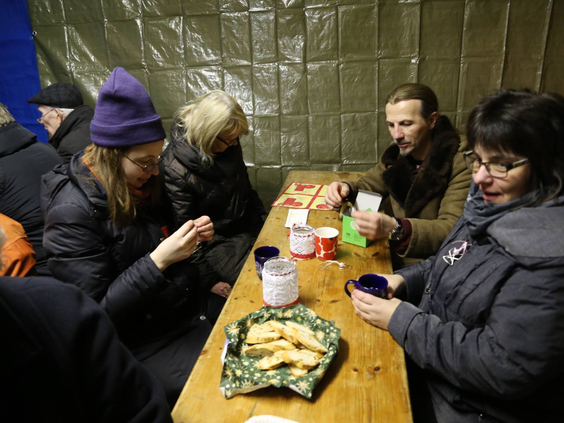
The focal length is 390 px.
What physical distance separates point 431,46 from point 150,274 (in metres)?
2.73

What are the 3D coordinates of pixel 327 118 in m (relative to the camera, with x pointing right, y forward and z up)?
(0.39, 3.32, 0.79)

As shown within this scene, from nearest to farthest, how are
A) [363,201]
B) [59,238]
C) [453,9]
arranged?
1. [59,238]
2. [363,201]
3. [453,9]

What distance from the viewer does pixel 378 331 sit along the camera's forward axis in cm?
117

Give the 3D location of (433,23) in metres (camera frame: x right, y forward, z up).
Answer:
(1.16, 2.96, 1.44)

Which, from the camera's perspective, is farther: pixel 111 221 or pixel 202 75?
pixel 202 75

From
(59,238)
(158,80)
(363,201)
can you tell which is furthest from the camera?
(158,80)

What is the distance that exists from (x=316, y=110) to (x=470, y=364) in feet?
8.71

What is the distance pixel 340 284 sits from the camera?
141cm

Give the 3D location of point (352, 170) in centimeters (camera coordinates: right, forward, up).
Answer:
(62, 340, 36)

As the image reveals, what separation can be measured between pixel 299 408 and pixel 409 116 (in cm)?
157

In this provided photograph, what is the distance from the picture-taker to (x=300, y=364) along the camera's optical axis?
0.97 metres

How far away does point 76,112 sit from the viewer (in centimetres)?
307

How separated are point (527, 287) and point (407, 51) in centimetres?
261

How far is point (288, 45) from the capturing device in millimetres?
3207

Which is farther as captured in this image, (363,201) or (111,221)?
(363,201)

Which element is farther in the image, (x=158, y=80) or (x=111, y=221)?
(x=158, y=80)

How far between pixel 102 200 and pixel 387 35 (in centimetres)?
255

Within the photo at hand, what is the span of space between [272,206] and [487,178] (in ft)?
4.22

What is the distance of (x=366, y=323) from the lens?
120 cm

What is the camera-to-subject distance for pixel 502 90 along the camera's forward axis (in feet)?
3.63

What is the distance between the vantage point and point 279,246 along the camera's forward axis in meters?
1.71

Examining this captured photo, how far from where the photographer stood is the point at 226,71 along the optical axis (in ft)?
11.0
